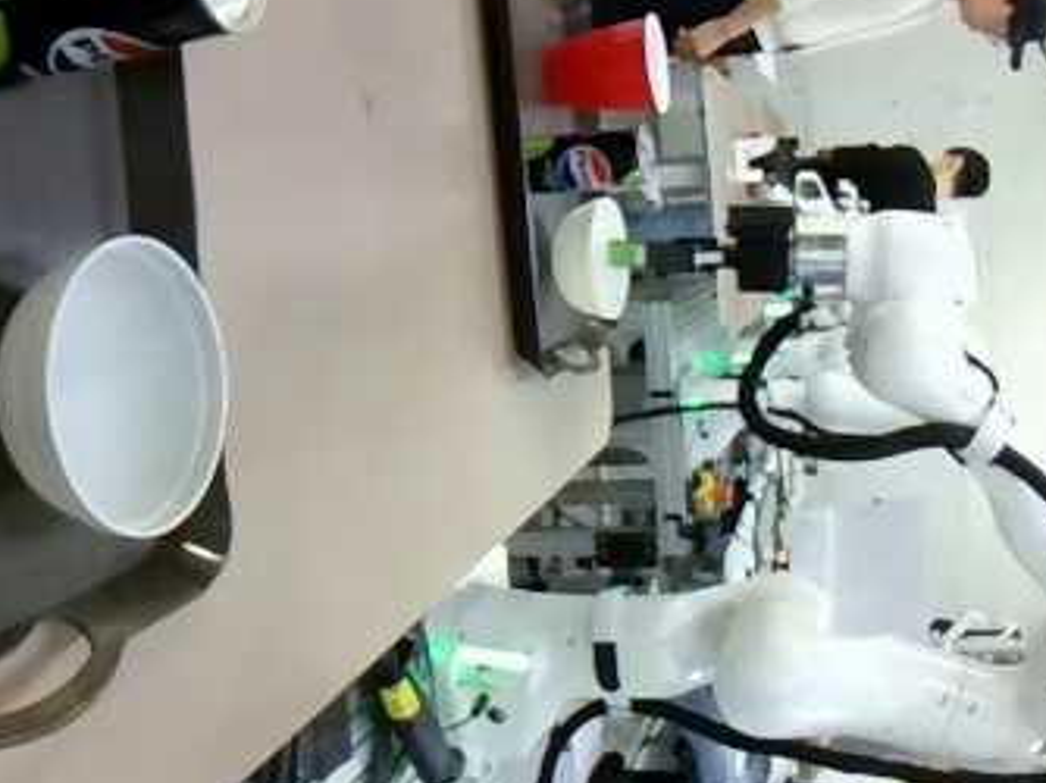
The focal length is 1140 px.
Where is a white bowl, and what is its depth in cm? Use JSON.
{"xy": [111, 361], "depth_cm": 47.1}
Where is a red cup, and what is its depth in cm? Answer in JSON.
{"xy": [605, 70], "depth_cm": 104.0}
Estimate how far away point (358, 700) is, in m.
1.043
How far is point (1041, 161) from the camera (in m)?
4.865
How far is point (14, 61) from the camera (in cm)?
38.6
